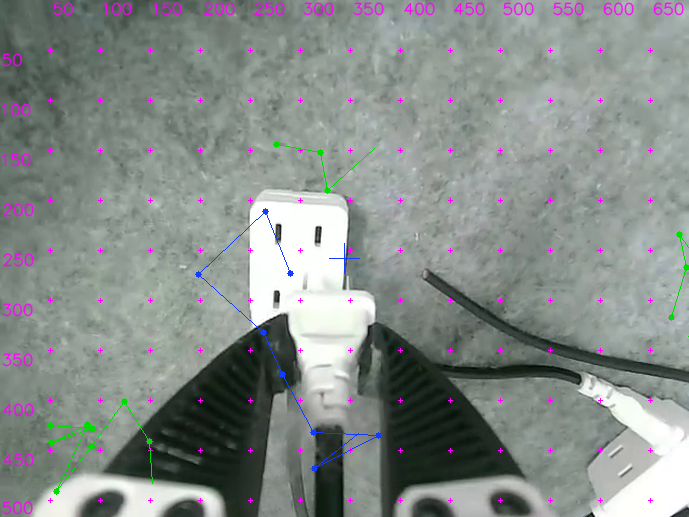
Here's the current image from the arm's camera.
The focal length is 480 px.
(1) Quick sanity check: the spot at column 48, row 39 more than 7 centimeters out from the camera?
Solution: Yes
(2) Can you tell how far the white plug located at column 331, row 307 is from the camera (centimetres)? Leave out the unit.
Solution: 12.7
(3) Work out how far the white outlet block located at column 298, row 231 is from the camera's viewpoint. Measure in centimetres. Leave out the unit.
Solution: 14.4
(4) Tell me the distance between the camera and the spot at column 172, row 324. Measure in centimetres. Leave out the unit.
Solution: 18.0
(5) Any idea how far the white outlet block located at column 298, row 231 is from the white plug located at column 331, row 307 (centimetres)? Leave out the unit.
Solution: 2.9
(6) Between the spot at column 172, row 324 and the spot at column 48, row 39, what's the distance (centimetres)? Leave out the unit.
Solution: 9.9
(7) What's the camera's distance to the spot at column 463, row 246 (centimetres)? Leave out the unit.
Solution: 16.4
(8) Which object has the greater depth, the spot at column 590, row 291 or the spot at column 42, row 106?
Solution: spot at column 590, row 291
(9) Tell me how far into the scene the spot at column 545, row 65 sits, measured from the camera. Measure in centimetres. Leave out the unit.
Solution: 13.9
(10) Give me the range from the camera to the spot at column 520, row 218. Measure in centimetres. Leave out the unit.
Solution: 15.9
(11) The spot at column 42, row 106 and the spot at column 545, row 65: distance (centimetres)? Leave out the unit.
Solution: 15.0
